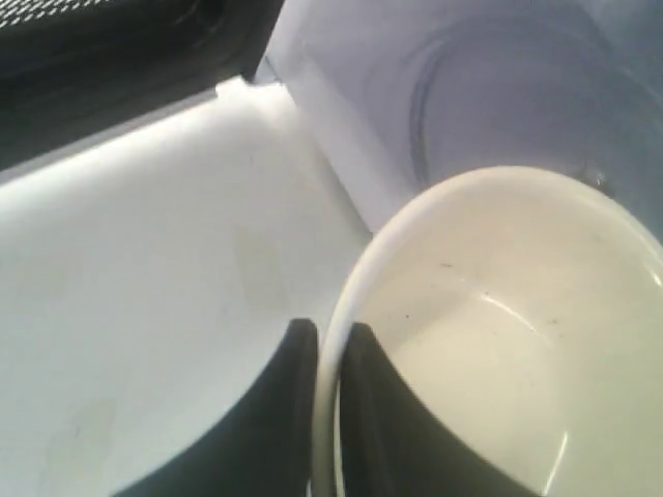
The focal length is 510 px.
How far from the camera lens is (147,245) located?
0.253 metres

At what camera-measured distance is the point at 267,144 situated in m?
0.307

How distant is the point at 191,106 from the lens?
0.301 meters

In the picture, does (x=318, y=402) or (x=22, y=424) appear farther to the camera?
(x=22, y=424)

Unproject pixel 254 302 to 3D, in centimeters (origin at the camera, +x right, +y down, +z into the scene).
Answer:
(-3.9, 3.9, 26.1)

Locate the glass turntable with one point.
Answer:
(497, 93)

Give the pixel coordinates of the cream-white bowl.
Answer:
[497,342]

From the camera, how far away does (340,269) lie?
288mm

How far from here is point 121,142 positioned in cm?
27.4

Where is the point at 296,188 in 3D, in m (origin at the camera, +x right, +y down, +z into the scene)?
(-0.019, -0.022, 0.300)

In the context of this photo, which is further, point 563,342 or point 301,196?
point 301,196

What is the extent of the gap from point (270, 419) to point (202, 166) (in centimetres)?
22.7

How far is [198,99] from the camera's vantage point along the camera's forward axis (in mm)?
304

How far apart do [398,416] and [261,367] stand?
0.179 m

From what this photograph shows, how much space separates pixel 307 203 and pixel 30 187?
0.140 metres

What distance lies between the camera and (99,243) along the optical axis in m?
0.245

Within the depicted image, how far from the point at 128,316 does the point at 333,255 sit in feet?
0.363

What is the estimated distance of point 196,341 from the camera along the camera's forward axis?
0.242 m
